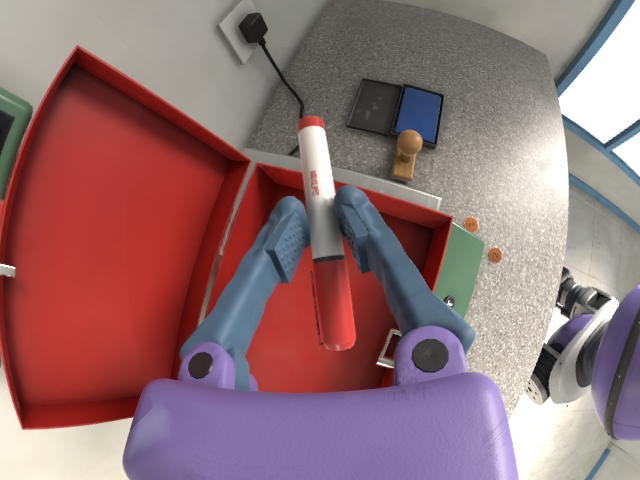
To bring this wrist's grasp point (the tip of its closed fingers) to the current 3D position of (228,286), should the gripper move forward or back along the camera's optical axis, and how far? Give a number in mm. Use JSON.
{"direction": "back", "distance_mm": 44}

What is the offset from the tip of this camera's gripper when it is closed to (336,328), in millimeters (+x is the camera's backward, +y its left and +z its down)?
(17, -7, 58)

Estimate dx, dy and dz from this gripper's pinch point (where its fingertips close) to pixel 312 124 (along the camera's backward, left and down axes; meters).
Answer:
(-0.002, 0.006, -0.055)

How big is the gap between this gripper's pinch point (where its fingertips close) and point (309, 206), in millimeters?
8

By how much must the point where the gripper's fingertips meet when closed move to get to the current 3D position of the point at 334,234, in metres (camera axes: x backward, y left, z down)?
(0.008, -0.006, 0.011)

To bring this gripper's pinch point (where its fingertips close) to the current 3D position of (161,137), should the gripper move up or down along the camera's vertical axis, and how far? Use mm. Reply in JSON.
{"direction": "up", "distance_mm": 62}

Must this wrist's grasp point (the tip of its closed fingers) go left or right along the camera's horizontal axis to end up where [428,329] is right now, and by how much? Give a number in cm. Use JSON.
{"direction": "right", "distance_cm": 2.7}

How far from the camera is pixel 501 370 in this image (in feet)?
0.876

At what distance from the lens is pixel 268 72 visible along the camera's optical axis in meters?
0.363

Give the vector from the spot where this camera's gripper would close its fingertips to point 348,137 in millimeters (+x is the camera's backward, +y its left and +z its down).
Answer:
(-224, -43, -145)

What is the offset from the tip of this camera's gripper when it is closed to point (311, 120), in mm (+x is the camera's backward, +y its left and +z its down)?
(-3, 6, -58)

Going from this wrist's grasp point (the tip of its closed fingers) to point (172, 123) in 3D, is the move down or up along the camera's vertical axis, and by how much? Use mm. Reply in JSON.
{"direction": "up", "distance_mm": 74}

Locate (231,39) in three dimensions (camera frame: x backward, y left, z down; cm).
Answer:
(-24.0, 11.9, -26.9)

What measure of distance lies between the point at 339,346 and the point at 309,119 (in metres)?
0.130

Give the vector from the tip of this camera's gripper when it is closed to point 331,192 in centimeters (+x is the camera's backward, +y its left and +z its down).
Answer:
(0.2, -0.5, -1.2)

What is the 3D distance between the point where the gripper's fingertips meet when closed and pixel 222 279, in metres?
0.121

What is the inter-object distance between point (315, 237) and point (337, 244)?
0.039 feet

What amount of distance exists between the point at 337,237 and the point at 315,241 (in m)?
0.012

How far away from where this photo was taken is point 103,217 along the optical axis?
4.82 inches

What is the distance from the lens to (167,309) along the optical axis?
18.6 centimetres
